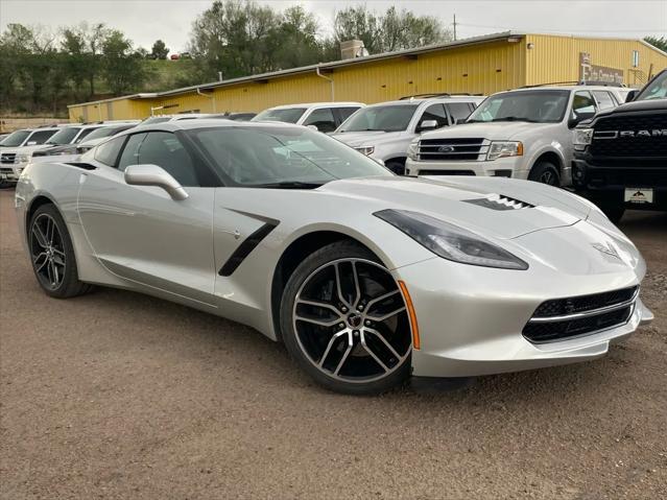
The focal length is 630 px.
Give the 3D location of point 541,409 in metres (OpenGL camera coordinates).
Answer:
(0.94, -0.72, -2.83)

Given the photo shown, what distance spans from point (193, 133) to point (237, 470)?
232 cm

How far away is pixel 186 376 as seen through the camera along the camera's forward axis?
132 inches

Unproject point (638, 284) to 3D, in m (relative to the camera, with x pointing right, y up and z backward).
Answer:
(1.46, -0.17, -3.00)

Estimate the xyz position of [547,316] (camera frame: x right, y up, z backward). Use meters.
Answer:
(0.91, -0.28, -2.65)

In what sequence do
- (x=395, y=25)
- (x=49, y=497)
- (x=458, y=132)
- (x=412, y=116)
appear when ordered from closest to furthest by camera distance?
1. (x=49, y=497)
2. (x=458, y=132)
3. (x=412, y=116)
4. (x=395, y=25)

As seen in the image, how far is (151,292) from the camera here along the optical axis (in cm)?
406

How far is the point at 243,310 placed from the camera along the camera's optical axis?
3.38 meters

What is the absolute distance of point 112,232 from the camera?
13.9 ft

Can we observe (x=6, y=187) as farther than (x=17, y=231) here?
Yes

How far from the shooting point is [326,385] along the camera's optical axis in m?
3.02

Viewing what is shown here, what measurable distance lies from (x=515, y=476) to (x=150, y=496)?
4.37 feet

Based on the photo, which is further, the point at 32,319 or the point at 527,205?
the point at 32,319

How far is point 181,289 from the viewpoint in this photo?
3.74 meters

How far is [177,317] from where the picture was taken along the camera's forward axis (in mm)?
4349

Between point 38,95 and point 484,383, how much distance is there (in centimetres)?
7838

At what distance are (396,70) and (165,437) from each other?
21299mm

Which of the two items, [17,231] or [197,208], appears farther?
[17,231]

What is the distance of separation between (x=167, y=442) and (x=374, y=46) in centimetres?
6109

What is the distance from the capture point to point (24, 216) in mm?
5158

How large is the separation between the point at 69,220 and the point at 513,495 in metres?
3.73

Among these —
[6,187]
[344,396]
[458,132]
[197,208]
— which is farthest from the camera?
[6,187]

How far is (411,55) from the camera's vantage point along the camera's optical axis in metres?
21.6
